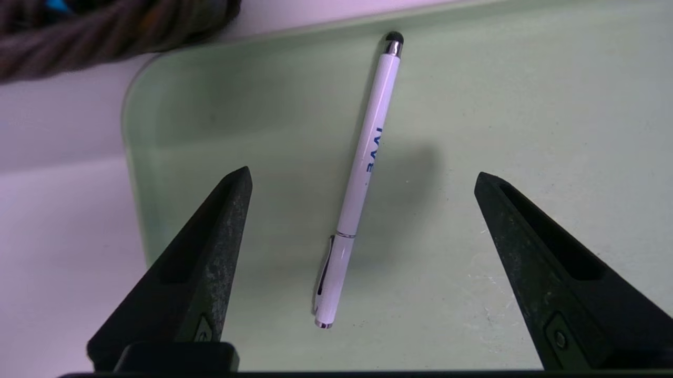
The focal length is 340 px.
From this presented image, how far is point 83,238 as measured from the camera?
181mm

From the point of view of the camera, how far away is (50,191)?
18.0 centimetres

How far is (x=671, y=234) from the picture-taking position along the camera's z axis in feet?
0.50

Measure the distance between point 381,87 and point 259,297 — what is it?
0.12 meters

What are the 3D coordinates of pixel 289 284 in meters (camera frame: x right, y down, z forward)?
(-0.023, 0.047, 0.170)

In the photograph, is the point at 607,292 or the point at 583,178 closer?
the point at 607,292

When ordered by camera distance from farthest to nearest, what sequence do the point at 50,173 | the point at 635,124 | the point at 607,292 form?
the point at 50,173 → the point at 635,124 → the point at 607,292

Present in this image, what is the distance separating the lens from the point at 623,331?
65 millimetres

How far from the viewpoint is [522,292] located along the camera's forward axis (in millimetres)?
96

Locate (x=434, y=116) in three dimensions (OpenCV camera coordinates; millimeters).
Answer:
(45, -35, 156)

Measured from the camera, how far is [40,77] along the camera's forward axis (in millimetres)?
169

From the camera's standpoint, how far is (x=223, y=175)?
167 mm

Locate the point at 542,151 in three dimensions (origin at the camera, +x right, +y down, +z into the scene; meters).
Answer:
(0.094, -0.018, 0.153)

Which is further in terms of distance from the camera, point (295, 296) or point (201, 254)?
point (295, 296)

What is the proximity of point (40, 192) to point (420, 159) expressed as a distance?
20.1 cm

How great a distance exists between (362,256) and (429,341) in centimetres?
5.4

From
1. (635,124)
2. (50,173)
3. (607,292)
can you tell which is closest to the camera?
(607,292)

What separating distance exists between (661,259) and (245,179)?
0.19m

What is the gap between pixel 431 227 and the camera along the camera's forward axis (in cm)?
16.1

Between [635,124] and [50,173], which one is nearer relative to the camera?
[635,124]

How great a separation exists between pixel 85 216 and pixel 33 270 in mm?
45

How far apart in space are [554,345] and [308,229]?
4.30 inches

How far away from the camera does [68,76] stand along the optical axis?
17.3cm
